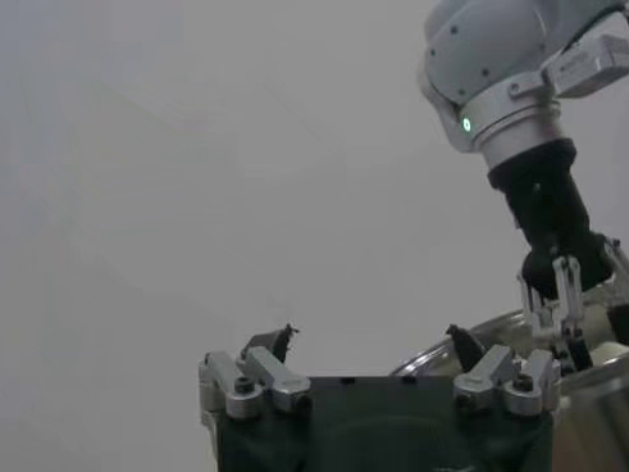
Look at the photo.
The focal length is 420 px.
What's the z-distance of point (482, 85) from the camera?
12.0 inches
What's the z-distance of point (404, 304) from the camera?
28.3 inches
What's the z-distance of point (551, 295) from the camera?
10.6 inches
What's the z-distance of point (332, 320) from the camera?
28.0 inches
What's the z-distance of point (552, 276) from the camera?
10.6 inches
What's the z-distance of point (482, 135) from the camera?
12.1 inches
